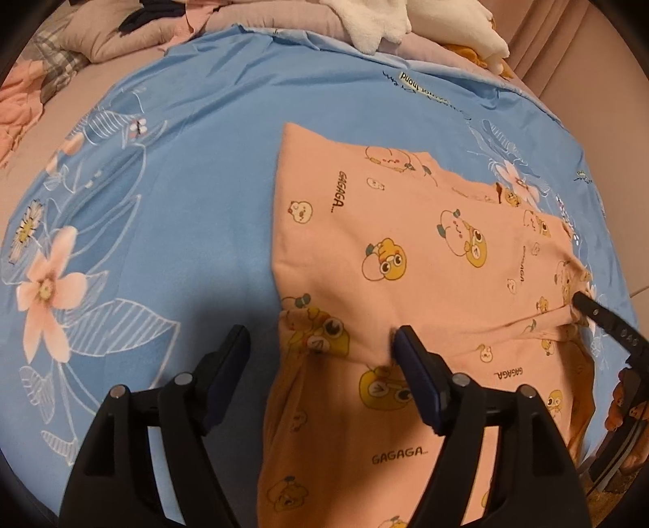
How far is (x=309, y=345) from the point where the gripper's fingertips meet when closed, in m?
0.02

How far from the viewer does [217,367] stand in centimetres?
8.0

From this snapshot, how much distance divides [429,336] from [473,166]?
0.717 ft

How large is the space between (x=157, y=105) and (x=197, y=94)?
46 millimetres

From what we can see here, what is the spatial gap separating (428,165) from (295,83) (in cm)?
17.2

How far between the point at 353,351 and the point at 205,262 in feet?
0.31

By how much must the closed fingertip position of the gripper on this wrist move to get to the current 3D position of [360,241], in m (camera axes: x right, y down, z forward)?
(0.019, -0.048, 0.003)

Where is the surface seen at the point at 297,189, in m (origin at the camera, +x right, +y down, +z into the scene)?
(-0.016, -0.043, 0.136)

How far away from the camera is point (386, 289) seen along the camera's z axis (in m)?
0.13

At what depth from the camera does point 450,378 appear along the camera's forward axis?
2.96 inches

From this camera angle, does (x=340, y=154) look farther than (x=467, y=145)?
No

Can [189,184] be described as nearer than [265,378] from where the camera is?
No

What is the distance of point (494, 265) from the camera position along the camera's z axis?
0.525 ft

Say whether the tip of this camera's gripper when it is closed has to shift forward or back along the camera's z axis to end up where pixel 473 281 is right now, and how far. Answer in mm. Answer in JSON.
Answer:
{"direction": "forward", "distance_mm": 20}

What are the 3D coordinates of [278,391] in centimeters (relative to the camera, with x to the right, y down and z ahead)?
(-2.2, 5.9, 10.6)

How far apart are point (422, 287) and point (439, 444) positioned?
9.5cm

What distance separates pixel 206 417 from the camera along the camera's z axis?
0.06m

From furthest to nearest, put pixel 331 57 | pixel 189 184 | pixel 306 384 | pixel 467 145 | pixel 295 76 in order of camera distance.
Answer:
pixel 331 57
pixel 467 145
pixel 295 76
pixel 189 184
pixel 306 384

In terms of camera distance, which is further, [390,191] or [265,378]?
[390,191]

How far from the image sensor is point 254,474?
0.09 metres

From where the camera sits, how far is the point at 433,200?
173mm

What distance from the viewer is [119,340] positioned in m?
0.10

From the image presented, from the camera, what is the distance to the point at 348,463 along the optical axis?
0.10 meters

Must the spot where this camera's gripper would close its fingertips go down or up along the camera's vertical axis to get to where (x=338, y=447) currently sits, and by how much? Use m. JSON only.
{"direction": "down", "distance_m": 0.054}

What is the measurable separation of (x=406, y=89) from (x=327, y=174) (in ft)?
0.91

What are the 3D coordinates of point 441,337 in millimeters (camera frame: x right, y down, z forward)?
(70, 43, 134)

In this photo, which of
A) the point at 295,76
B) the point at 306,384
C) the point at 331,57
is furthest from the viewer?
the point at 331,57
